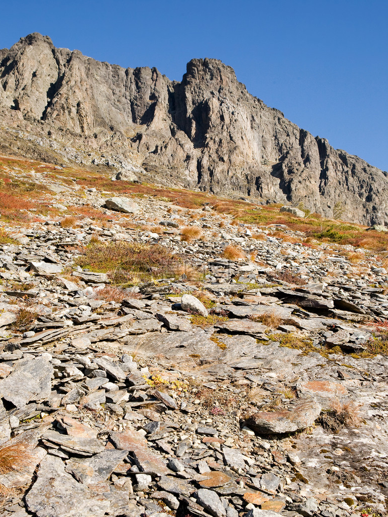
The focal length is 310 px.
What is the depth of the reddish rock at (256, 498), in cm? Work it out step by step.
Edges: (243, 494), (268, 500)
True span ≈ 33.7 cm
Span in the image = √((268 - 243)² + (500 - 494)²) = 26 px
Depth = focal length · true span / span in the image = 310 · 33.7 / 26 = 401.8 cm
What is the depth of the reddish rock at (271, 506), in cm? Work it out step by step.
Edges: (262, 503), (284, 507)
True span ≈ 28.8 cm
Span in the image = √((284 - 262)² + (507 - 503)²) = 22 px
Depth = focal length · true span / span in the image = 310 · 28.8 / 22 = 405.8 cm
